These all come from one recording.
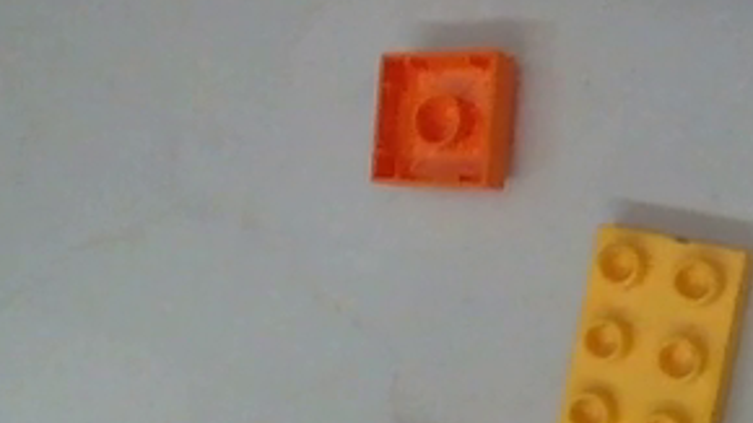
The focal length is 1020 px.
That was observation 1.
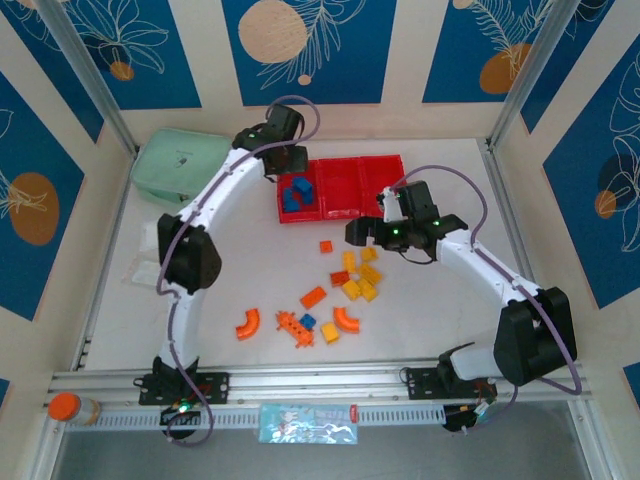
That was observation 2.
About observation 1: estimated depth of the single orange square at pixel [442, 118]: 10 inches
